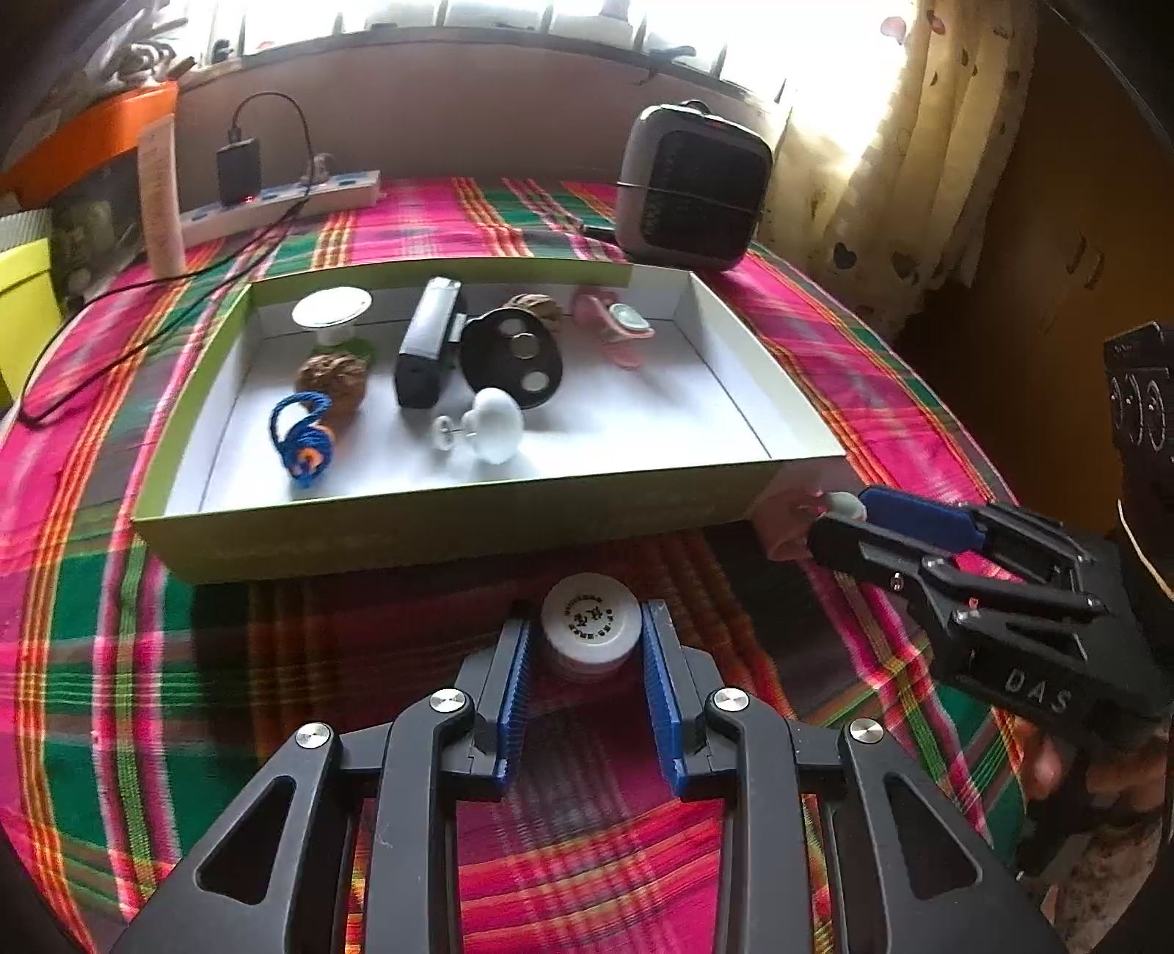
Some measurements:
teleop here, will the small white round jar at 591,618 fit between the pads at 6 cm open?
Yep.
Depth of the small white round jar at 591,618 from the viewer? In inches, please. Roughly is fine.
4 in or so.
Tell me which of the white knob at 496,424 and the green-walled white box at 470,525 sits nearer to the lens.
The green-walled white box is the nearer one.
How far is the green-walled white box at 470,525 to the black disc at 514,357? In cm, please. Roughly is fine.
About 8 cm, straight-line.
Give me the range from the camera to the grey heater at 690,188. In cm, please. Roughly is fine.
27 cm or so.
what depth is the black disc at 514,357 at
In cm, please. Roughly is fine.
Around 17 cm.
